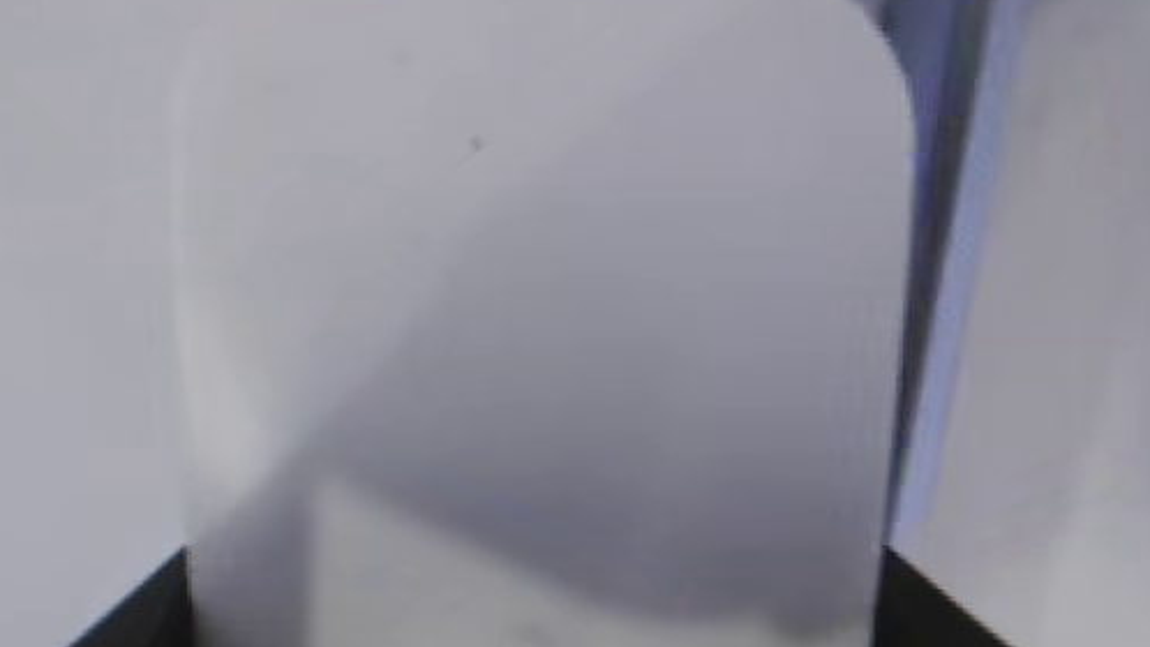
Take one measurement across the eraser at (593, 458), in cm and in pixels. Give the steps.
Actual size ≈ 5.9 cm
Opposite edges: (190, 458), (887, 458)
Size in pixels = 887 − 190 = 697 px
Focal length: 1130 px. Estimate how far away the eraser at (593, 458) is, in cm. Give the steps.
Depth = focal length × actual size / size in pixels = 1130 × 5.9 / 697 = 9.6 cm
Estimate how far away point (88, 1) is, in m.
0.15
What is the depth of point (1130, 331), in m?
0.17
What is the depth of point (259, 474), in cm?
9.6
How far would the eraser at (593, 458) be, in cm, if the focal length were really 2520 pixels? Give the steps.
Depth = focal length × actual size / size in pixels = 2520 × 5.9 / 697 = 21.3 cm
